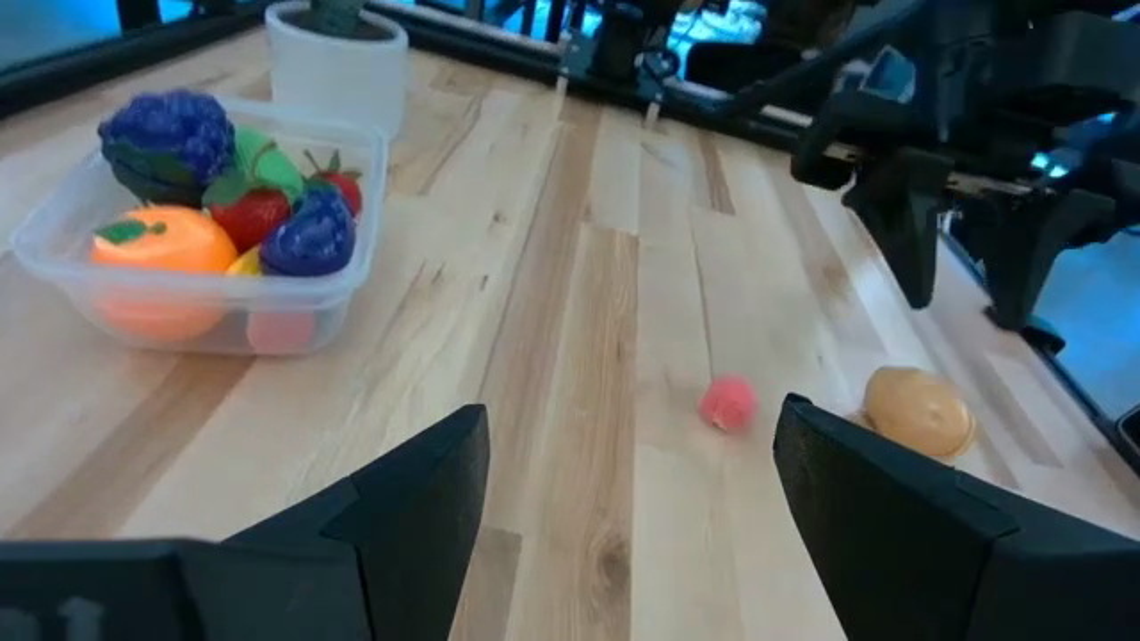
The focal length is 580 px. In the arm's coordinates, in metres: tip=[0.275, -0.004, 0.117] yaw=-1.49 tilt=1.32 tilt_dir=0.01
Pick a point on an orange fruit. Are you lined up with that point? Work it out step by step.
Orange fruit: at (164, 239)
Spot straight below the gripper: below the picture
Offset right in the picture ≈ -0.163 m
Offset up in the picture ≈ 0.128 m
Picture right, in the arm's axes = (cos(yaw), sin(yaw)) = (cos(-1.49), sin(-1.49)) = (0.081, -0.997)
Picture up, in the arm's axes = (-sin(yaw), cos(yaw)) = (0.997, 0.081)
Move = offset right × picture right + offset up × picture up = -0.163 × (0.081, -0.997) + 0.128 × (0.997, 0.081) = (0.114, 0.173) m
Goal = tip + move = (0.275, -0.004) + (0.114, 0.173) = (0.389, 0.169) m
Length of the move = √(0.114² + 0.173²) = 0.207 m
Lined up (within 0.02 m)? 0.207 ≥ 0.02, so no
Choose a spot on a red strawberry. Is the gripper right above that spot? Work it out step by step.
Red strawberry: at (252, 216)
Spot straight below the gripper: below the picture
Offset right in the picture ≈ -0.142 m
Offset up in the picture ≈ 0.155 m
Picture right, in the arm's axes = (cos(yaw), sin(yaw)) = (cos(-1.49), sin(-1.49)) = (0.081, -0.997)
Picture up, in the arm's axes = (-sin(yaw), cos(yaw)) = (0.997, 0.081)
Move = offset right × picture right + offset up × picture up = -0.142 × (0.081, -0.997) + 0.155 × (0.997, 0.081) = (0.143, 0.154) m
Goal = tip + move = (0.275, -0.004) + (0.143, 0.154) = (0.418, 0.150) m
Length of the move = √(0.143² + 0.154²) = 0.210 m
Lined up (within 0.02 m)? 0.210 ≥ 0.02, so no
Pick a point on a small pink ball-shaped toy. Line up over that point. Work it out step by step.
Small pink ball-shaped toy: at (725, 408)
Spot straight below the gripper: below the picture
Offset right in the picture ≈ 0.092 m
Offset up in the picture ≈ 0.137 m
Picture right, in the arm's axes = (cos(yaw), sin(yaw)) = (cos(-1.49), sin(-1.49)) = (0.081, -0.997)
Picture up, in the arm's axes = (-sin(yaw), cos(yaw)) = (0.997, 0.081)
Move = offset right × picture right + offset up × picture up = 0.092 × (0.081, -0.997) + 0.137 × (0.997, 0.081) = (0.144, -0.081) m
Goal = tip + move = (0.275, -0.004) + (0.144, -0.081) = (0.419, -0.085) m
Length of the move = √(0.144² + (-0.081)²) = 0.165 m
Lined up before the move (within 0.02 m)? 0.165 ≥ 0.02, so no
